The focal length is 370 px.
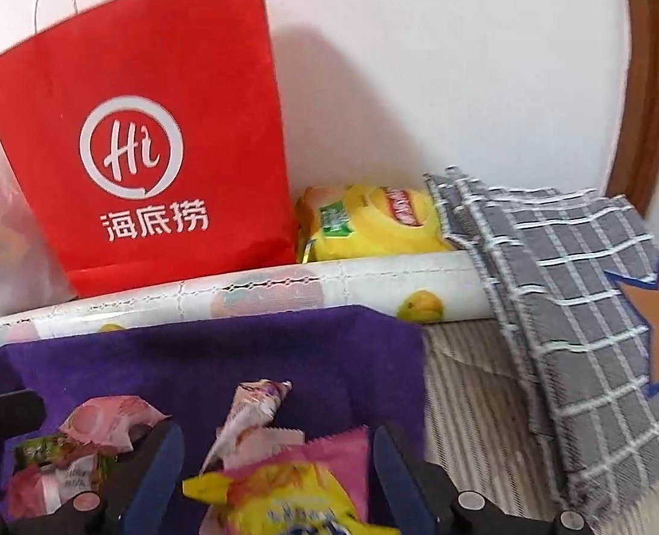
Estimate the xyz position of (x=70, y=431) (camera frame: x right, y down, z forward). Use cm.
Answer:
(-15.5, 9.4, 16.8)

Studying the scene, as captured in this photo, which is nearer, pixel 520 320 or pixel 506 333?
pixel 520 320

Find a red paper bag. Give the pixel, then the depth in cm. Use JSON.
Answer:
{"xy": [152, 156], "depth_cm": 24.1}

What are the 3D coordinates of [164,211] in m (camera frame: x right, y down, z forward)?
(-0.126, -0.048, 0.270)

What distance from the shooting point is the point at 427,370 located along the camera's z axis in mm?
270

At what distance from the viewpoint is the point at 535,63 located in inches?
13.02

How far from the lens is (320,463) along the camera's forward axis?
158 millimetres

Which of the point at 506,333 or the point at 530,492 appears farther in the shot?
the point at 506,333

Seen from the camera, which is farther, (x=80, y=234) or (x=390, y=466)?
(x=80, y=234)

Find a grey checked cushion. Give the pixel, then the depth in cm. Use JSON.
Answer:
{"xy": [586, 300], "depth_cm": 27.0}

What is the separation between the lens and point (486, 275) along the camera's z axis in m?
0.288

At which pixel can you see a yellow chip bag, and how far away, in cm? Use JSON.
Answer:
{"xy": [375, 222], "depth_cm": 34.3}

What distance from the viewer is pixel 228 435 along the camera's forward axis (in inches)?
7.67

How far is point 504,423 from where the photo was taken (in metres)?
0.231

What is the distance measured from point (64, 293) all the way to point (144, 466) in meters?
0.344

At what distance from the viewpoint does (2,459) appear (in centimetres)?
17.9

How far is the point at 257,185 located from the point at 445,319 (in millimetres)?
180

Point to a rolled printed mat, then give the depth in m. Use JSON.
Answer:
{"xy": [225, 300], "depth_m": 0.265}

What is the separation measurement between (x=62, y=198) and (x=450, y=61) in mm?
387

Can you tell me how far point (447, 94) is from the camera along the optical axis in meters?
0.354

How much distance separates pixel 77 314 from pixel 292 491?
23.4cm
